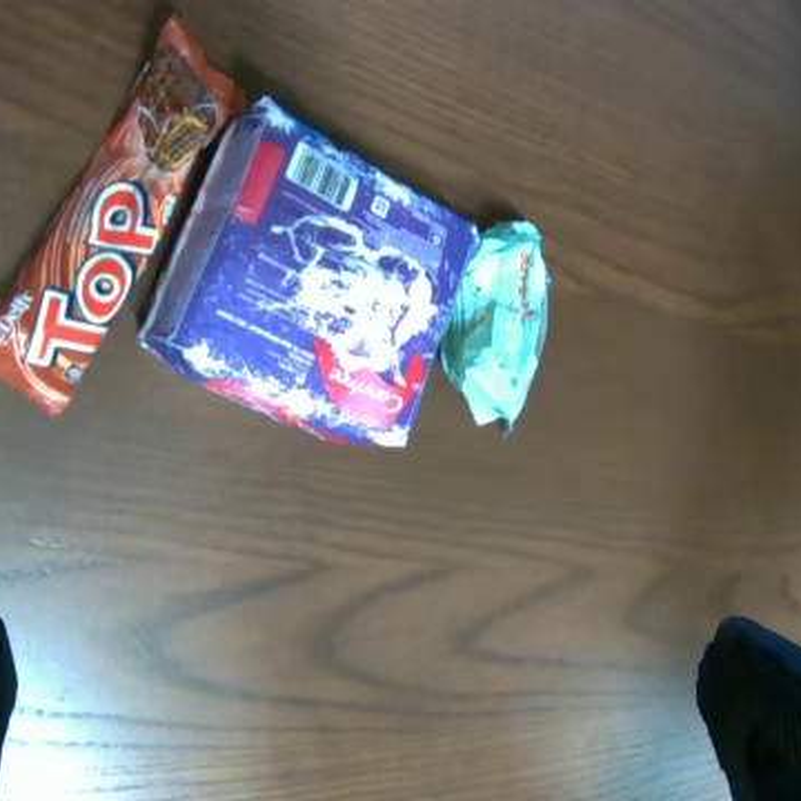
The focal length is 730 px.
<question>Distance of the red snack packet at (34, 343) from the lens?
A) 62.8 in
B) 36.0 in
C) 20.7 in
D) 11.9 in</question>
<answer>D)</answer>
<question>Distance of the purple snack pack from the lens?
A) 12.5 in
B) 23.8 in
C) 45.3 in
D) 86.3 in</question>
<answer>A)</answer>
<question>Distance of the teal wrapper from the lens?
A) 15.1 in
B) 9.0 in
C) 3.2 in
D) 5.4 in</question>
<answer>A)</answer>
